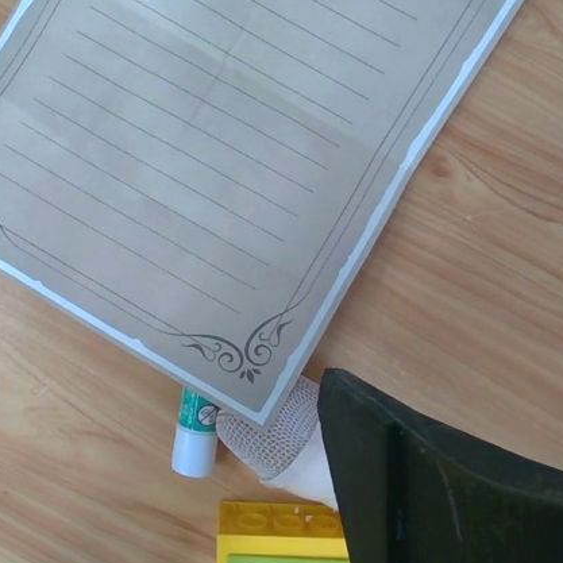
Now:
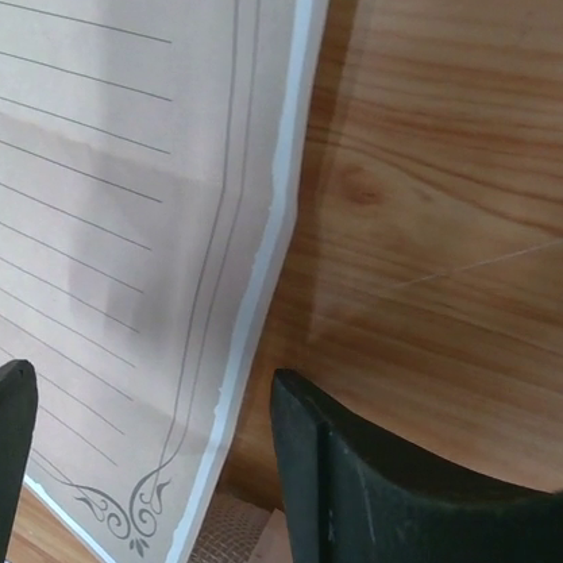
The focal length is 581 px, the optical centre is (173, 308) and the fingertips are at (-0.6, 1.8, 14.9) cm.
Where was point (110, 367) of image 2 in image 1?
[257, 242]
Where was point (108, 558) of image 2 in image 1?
[211, 389]
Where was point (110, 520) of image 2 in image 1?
[221, 358]
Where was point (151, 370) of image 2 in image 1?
[298, 243]
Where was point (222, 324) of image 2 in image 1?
[363, 216]
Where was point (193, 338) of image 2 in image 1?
[341, 221]
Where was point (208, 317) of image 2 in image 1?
[355, 210]
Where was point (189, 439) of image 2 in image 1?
[314, 291]
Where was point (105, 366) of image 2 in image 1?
[253, 241]
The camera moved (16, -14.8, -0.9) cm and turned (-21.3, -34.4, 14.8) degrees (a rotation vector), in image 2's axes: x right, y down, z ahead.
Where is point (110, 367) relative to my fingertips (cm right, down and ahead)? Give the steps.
Match in image 1: (257, 242)
Lens distortion: small
Without the rotation = (257, 242) rotated by (21.3, 34.4, -14.8) degrees = (690, -171)
Disparity in x = 690 - 110 = 580 px
Pixels from centre = 690 - 173 = 517 px
Depth = (focal length × move right - pixels from centre × move ahead) / disparity = (581 × 16 - 517 × (-0.9)) / 580 = (9296 - (-465.3)) / 580 = 9761.3 / 580 = 16.8 cm
Right of the camera = (x - centre x) × depth / focal length = (110 - 173) × 16.8 / 581 = -1.8 cm
Down from the camera = (y - centre y) × depth / focal length = (367 - 308) × 16.8 / 581 = 1.7 cm
From the fingertips = (right, down, depth) - fingertips = (-1.8, 1.7, 16.8) - (-0.6, 1.8, 14.9) = (-1.2, -0.1, 1.9) cm
Between the fingers? maybe
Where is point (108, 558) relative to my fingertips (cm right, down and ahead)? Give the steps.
Match in image 1: (211, 389)
Lens distortion: small
Without the rotation = (211, 389) rotated by (21.3, 34.4, -14.8) degrees = (631, 83)
Disparity in x = 631 - 108 = 523 px
Pixels from centre = 631 - 173 = 458 px
Depth = (focal length × move right - pixels from centre × move ahead) / disparity = (581 × 16 - 458 × (-0.9)) / 523 = (9296 - (-412.2)) / 523 = 9708.2 / 523 = 18.6 cm
Right of the camera = (x - centre x) × depth / focal length = (108 - 173) × 18.6 / 581 = -2.1 cm
Down from the camera = (y - centre y) × depth / focal length = (558 - 308) × 18.6 / 581 = 8.0 cm
From the fingertips = (right, down, depth) - fingertips = (-2.1, 8.0, 18.6) - (-0.6, 1.8, 14.9) = (-1.5, 6.2, 3.7) cm
Between the fingers? no
